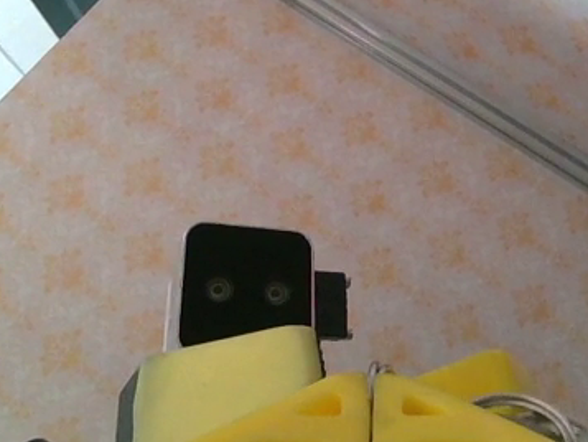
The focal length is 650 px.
### Give me the depth of pixel (48, 40). In m, please. Leave out the unit.
2.723

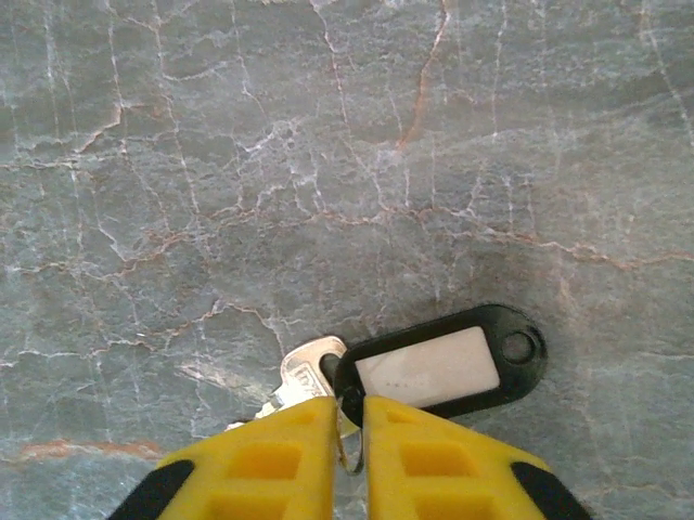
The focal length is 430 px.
### Give me the depth of pixel (97, 202). In m, please. Leave out the unit.
0.117

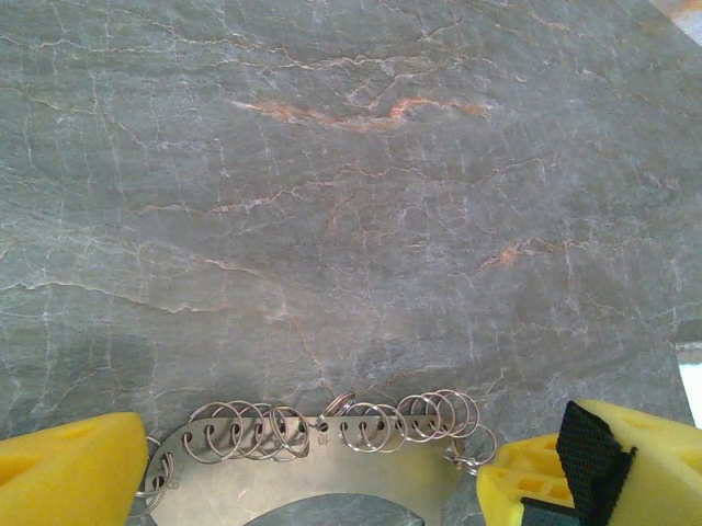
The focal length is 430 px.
### Give me the depth of pixel (668, 442). In m, please. Leave out the unit.
0.071

